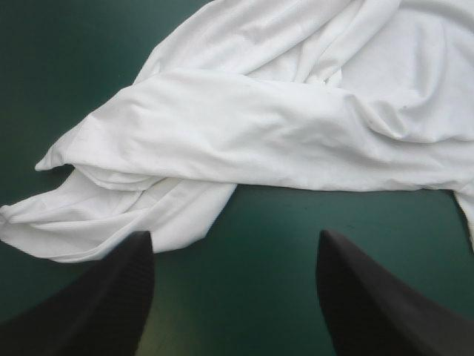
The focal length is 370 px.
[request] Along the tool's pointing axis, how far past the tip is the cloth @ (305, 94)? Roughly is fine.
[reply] 0.25 m.
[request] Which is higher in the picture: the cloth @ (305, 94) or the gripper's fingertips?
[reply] The cloth @ (305, 94).
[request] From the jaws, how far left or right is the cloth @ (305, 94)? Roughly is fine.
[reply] Right by 0.07 m.
